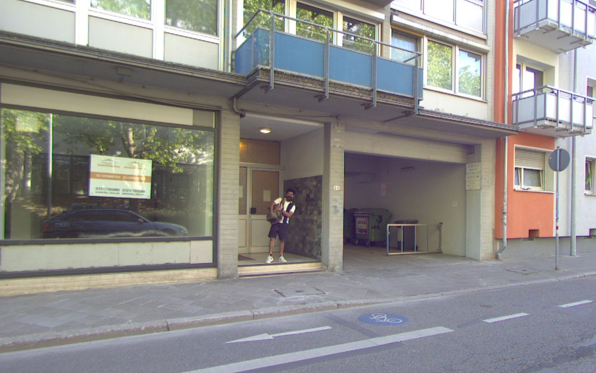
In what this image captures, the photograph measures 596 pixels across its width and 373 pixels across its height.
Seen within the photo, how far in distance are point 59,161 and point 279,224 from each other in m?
12.8

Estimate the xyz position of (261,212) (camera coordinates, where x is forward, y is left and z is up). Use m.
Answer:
(11.37, 0.99, -0.70)

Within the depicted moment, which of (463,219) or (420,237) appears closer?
(463,219)

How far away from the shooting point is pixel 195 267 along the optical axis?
817 centimetres

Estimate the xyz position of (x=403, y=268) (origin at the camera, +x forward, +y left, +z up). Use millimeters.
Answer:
(9667, -2565, -1907)

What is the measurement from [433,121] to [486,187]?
3.30m

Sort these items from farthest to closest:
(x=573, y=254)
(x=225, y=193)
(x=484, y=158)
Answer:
1. (x=573, y=254)
2. (x=484, y=158)
3. (x=225, y=193)

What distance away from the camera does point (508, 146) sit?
12.2 metres

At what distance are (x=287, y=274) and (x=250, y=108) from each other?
3464mm

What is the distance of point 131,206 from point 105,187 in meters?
13.9

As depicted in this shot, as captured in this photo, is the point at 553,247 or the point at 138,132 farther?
the point at 553,247

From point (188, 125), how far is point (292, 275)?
3.59 meters

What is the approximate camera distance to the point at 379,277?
8.69 meters

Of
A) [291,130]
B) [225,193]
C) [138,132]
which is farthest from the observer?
[291,130]

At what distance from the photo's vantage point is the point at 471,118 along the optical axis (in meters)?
10.4

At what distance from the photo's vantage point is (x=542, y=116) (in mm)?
11573

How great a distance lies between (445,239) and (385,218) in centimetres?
277

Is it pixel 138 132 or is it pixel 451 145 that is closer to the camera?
pixel 138 132

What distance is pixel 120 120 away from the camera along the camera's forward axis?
7.87 meters

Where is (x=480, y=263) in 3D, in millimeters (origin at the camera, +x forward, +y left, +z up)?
(10786, -4994, -2019)

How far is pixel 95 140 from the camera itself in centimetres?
1320

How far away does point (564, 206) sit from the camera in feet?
44.6

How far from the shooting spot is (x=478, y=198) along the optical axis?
11811 mm
